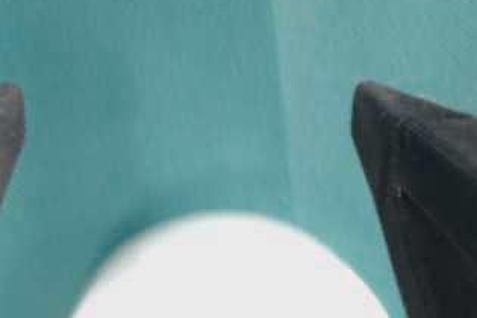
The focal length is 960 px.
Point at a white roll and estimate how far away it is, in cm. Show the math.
Location: (229, 317)
Opposite edges: (81, 304), (381, 305)
Size in the image = sqrt((381 - 81)^2 + (305 - 304)^2) = 300 px
Real size: about 6.2 cm
Depth = focal length * real size / size in the image = 960 * 6.2 / 300 = 19.8 cm
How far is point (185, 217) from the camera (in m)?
0.22
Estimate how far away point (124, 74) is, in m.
0.21
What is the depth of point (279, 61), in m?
0.21
